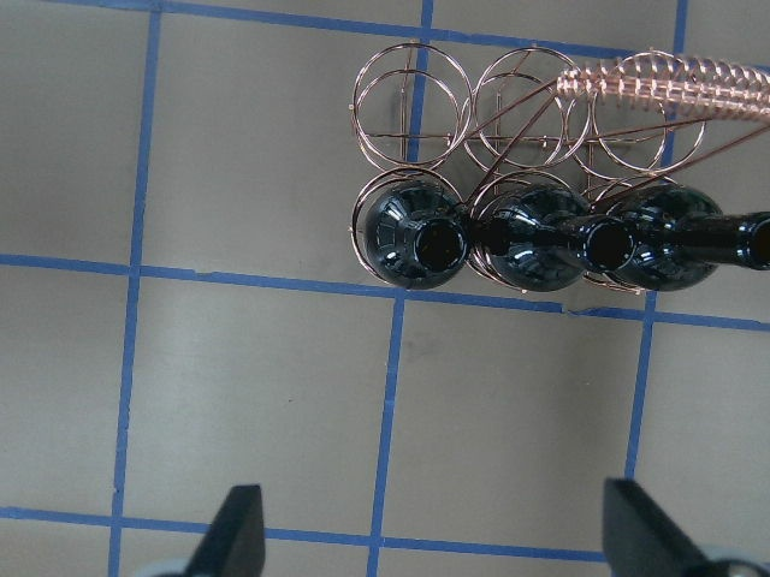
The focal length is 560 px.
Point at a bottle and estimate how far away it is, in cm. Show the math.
Position in the image: (538, 235)
Edge pixels: (523, 288), (578, 196)
Apparent span = √((578 − 523)² + (288 − 196)²) = 107 px
Real span ≈ 6.8 cm
Depth = focal length × real span ÷ apparent span = 560 × 6.8 ÷ 107 = 35.6 cm
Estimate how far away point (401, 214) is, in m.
0.344
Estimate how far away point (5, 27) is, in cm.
49.1
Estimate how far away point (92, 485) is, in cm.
51.9
